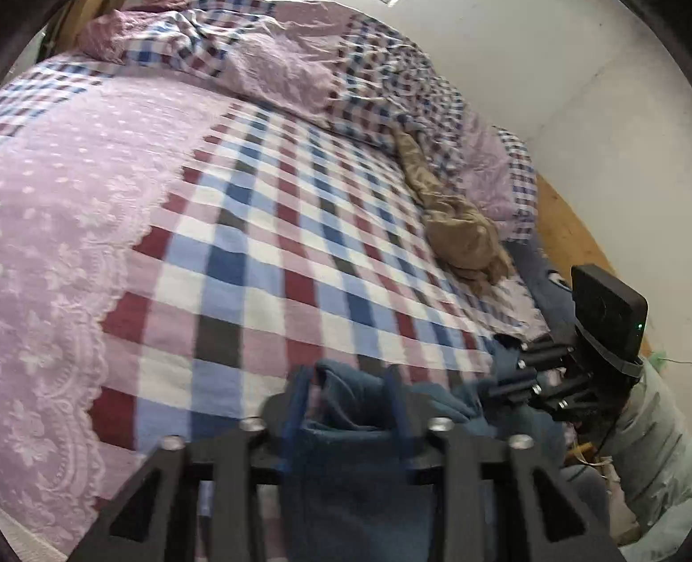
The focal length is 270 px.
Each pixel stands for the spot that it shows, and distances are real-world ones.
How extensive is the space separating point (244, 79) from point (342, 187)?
28.2 cm

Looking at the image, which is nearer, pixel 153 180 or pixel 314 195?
pixel 153 180

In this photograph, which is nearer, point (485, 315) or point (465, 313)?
point (465, 313)

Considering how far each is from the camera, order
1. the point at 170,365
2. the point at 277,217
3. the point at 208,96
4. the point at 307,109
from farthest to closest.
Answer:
the point at 307,109
the point at 208,96
the point at 277,217
the point at 170,365

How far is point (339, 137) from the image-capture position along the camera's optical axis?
49.9cm

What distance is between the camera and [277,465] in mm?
62

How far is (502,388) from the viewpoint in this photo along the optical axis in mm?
182

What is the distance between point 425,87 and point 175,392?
989 mm

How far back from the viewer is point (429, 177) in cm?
57.5

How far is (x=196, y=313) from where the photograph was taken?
0.121 m

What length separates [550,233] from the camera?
1077 millimetres

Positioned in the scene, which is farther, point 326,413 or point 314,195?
point 314,195

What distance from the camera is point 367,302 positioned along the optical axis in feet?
0.684

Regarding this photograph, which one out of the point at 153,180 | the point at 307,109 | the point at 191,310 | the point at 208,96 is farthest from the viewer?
the point at 307,109

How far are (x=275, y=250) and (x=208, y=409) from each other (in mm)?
117

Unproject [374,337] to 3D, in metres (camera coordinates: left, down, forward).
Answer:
(-0.020, 0.040, 0.191)

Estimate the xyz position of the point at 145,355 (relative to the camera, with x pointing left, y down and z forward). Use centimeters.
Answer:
(8.9, 3.1, 9.4)

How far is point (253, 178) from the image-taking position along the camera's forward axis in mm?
242

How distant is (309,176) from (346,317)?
0.210 meters

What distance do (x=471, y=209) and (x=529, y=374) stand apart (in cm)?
26.2

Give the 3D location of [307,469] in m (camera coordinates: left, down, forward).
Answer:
(0.018, 0.086, 0.103)

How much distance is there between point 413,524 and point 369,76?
31.69 inches

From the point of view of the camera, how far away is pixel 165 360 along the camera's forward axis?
0.325 feet
